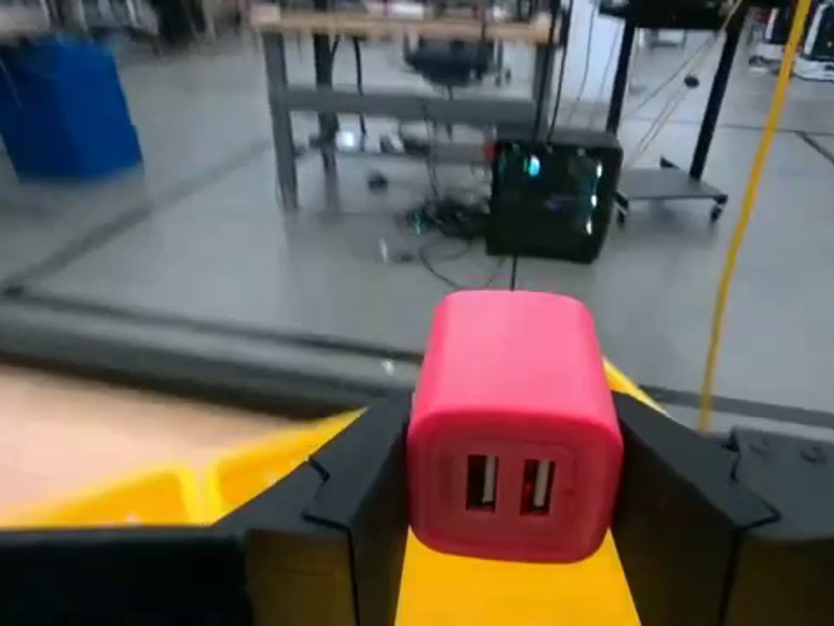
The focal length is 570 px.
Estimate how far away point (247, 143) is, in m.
3.665
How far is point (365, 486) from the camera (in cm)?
6.8
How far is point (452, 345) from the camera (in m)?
0.096
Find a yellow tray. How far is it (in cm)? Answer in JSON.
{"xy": [461, 590], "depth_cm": 19.4}
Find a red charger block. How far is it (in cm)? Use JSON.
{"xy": [515, 433], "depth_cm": 8.1}
